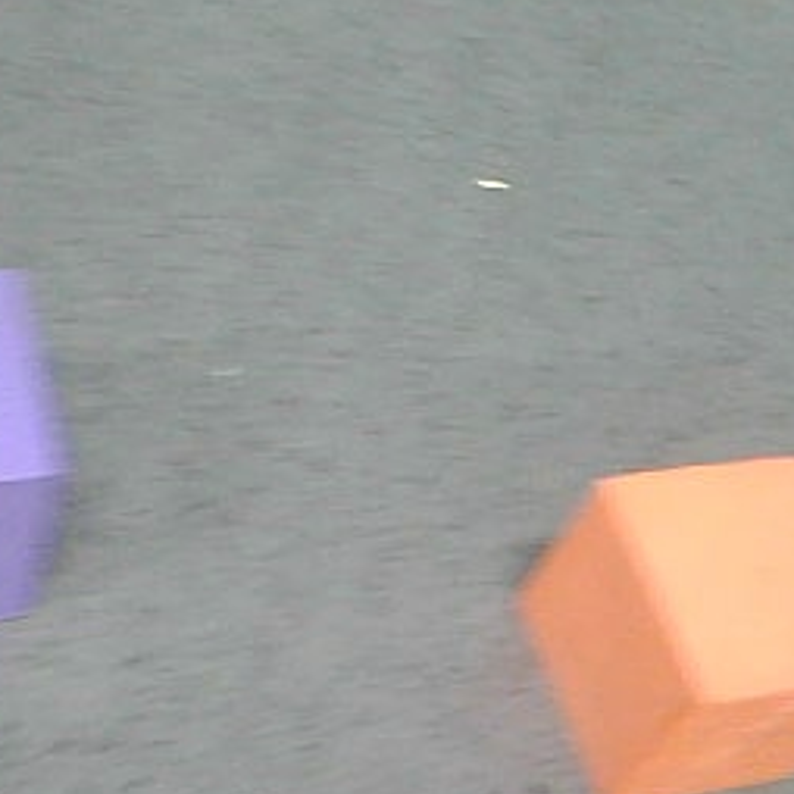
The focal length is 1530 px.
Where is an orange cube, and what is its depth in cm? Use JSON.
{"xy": [711, 620], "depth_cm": 35.2}
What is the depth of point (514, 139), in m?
0.541
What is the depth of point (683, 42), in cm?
60.5
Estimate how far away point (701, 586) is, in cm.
35.7
